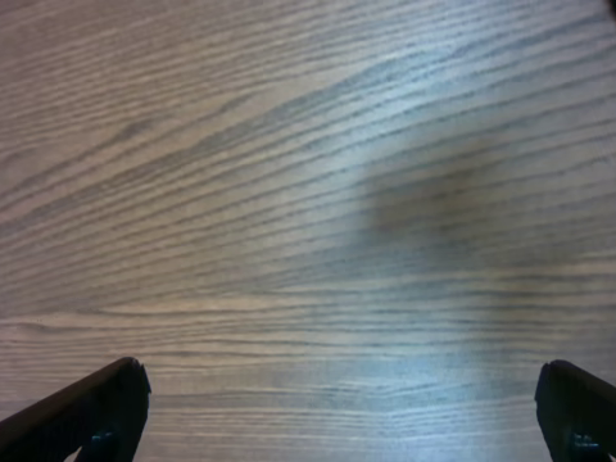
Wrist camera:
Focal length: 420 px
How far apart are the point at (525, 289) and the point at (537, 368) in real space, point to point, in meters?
0.050
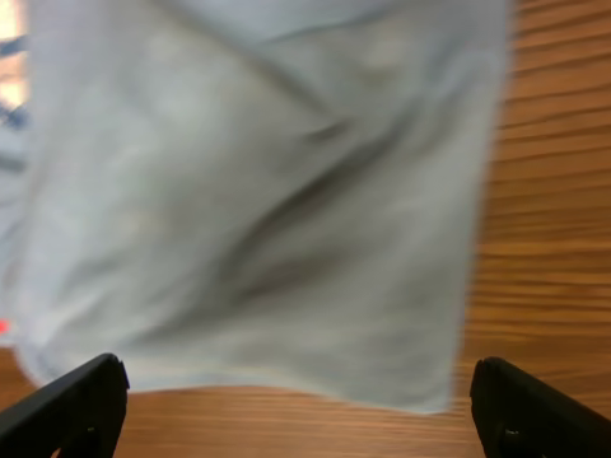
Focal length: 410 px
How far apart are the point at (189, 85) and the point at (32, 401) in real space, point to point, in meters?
0.154
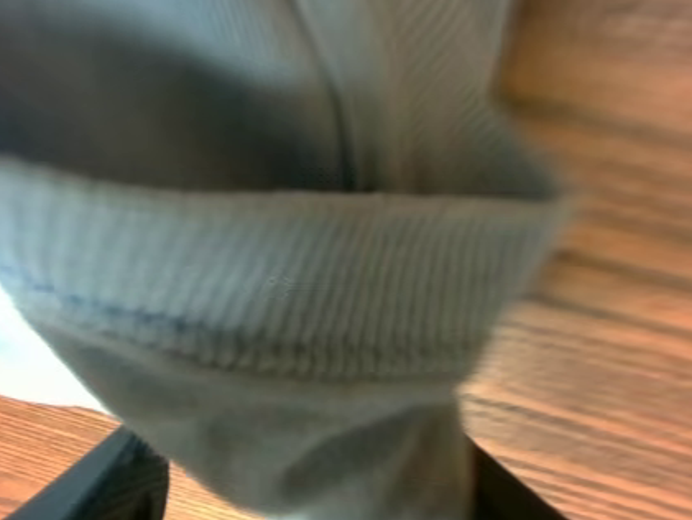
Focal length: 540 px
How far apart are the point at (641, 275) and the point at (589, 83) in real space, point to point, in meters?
0.035
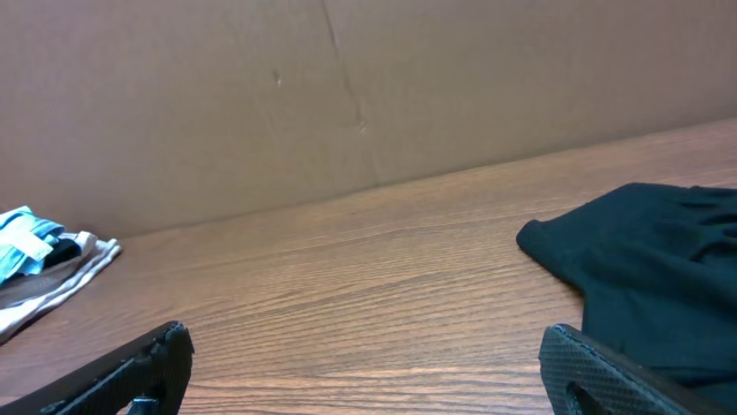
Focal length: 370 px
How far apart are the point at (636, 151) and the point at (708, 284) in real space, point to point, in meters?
0.302
